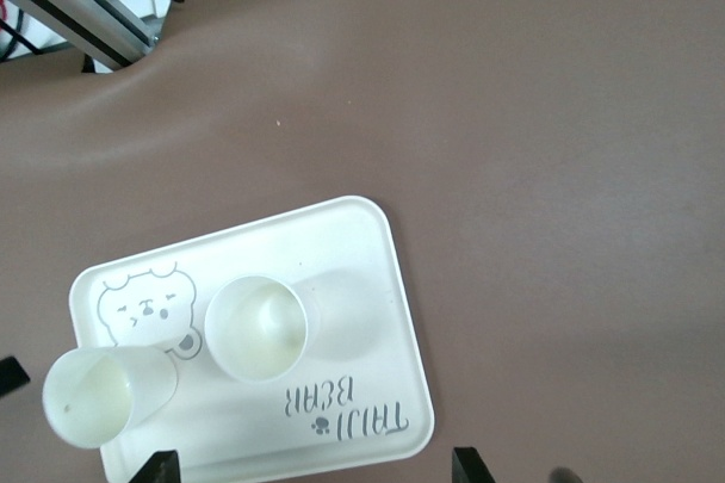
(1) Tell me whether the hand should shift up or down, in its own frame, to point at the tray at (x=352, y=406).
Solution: down
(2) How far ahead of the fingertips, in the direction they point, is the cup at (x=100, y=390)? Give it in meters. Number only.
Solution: 0.196
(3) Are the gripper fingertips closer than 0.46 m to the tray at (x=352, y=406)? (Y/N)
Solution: Y
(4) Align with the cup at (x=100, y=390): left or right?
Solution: left
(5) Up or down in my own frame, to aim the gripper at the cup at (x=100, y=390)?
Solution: down
